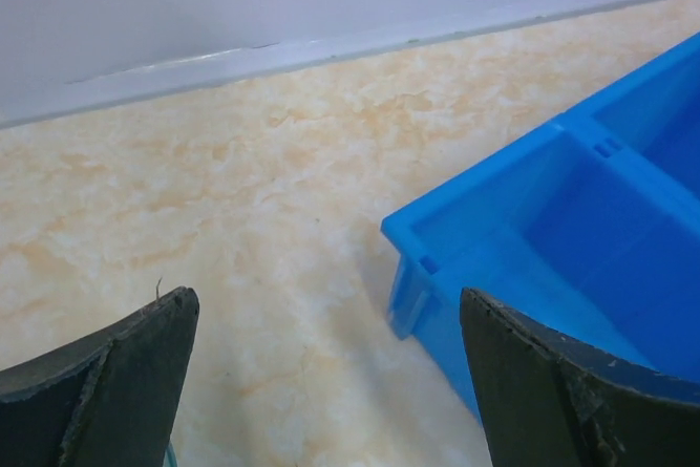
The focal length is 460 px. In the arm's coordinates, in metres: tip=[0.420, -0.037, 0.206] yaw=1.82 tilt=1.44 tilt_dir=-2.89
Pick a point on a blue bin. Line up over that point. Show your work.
Blue bin: at (598, 225)
Going straight down, the gripper lands at: (335, 417)
Gap right in the image ≈ 0.172 m
Gap up in the image ≈ 0.102 m
Image right, in the arm's axes = (cos(yaw), sin(yaw)) = (cos(1.82), sin(1.82)) = (-0.247, 0.969)
Image up, in the arm's axes = (-sin(yaw), cos(yaw)) = (-0.969, -0.247)
Move = gap right × image right + gap up × image up = 0.172 × (-0.247, 0.969) + 0.102 × (-0.969, -0.247) = (-0.141, 0.141) m
Goal = tip + move = (0.420, -0.037) + (-0.141, 0.141) = (0.279, 0.104) m
Distance to move = √((-0.141)² + 0.141²) = 0.199 m
Lined up already (within 0.02 m)? 0.199 ≥ 0.02, so no
